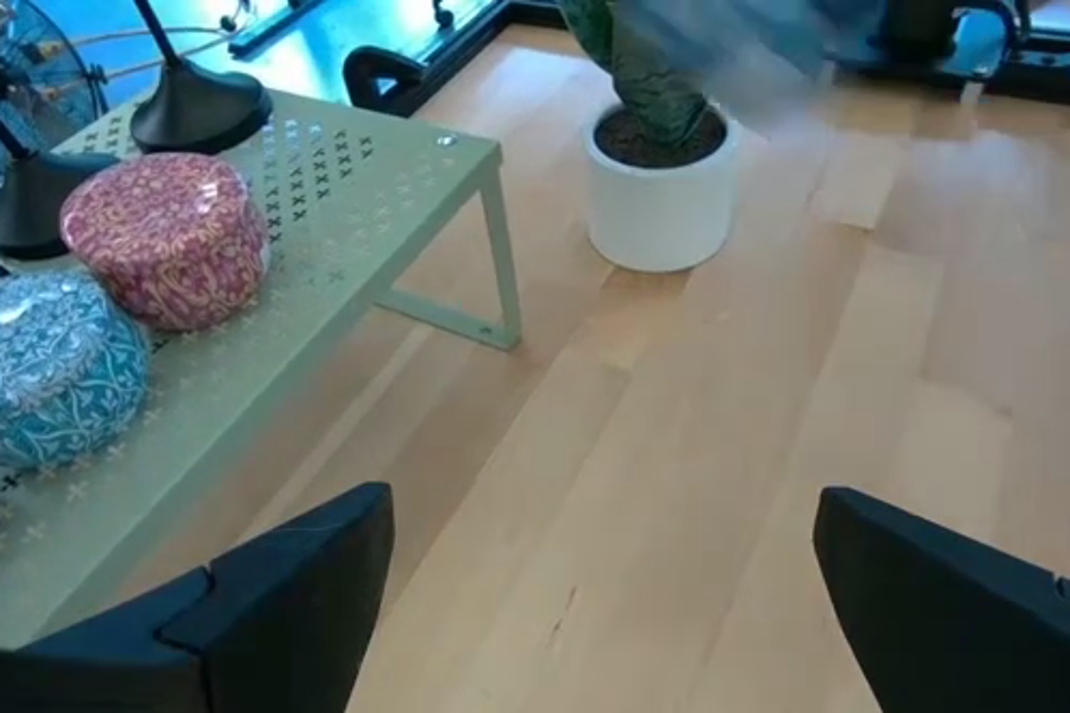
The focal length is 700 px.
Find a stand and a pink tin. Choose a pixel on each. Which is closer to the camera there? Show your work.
Stand: at (209, 108), depth ≈ 32.9 cm
Pink tin: at (166, 233), depth ≈ 22.8 cm
Compare the depths: 22.8 < 32.9
Answer: pink tin
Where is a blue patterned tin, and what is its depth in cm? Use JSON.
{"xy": [22, 368], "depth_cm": 19.9}
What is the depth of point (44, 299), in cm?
21.4
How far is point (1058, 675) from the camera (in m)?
0.062
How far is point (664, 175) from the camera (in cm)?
39.1
